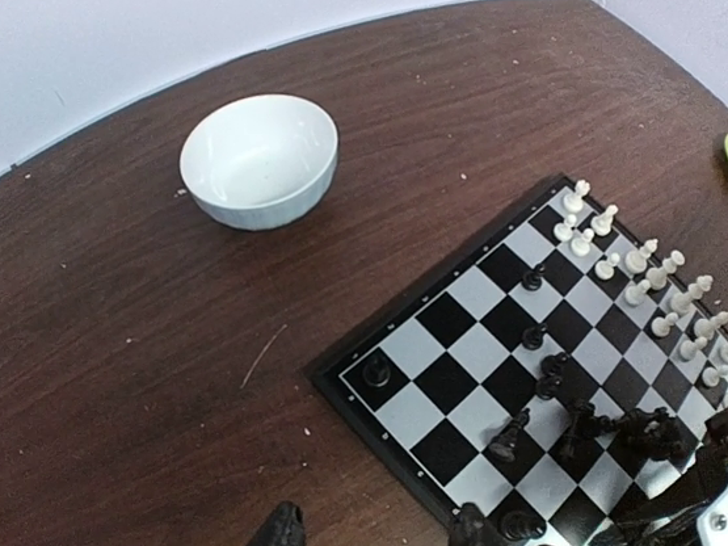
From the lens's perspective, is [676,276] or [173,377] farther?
[676,276]

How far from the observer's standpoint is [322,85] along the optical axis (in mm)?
446

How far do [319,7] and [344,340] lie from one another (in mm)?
442

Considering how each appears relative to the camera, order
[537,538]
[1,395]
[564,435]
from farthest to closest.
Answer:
[1,395] → [564,435] → [537,538]

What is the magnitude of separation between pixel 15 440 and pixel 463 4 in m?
0.739

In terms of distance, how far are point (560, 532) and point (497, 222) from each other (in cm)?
24.3

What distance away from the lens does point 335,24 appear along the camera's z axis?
535mm

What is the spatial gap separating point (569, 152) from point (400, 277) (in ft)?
0.765

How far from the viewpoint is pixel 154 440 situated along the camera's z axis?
26.4 centimetres

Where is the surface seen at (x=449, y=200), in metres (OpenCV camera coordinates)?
(0.072, -0.062, 0.368)

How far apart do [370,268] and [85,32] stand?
15.83 inches

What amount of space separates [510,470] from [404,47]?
0.466m

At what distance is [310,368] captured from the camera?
29.3 centimetres

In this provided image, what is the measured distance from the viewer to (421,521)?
0.243 meters

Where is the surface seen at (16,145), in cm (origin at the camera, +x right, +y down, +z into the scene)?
(-41.8, -15.9, 40.7)

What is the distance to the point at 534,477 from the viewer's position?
0.789 ft

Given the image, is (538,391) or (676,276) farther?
(676,276)

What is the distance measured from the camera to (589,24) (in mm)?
570

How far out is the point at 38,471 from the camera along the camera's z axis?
24.5 cm

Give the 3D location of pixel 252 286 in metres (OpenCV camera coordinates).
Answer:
(-0.083, 0.010, 0.324)

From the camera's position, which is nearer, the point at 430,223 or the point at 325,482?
the point at 325,482

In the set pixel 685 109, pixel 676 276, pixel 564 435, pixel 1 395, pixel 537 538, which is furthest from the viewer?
pixel 685 109

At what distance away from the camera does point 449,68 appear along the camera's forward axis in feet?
1.537
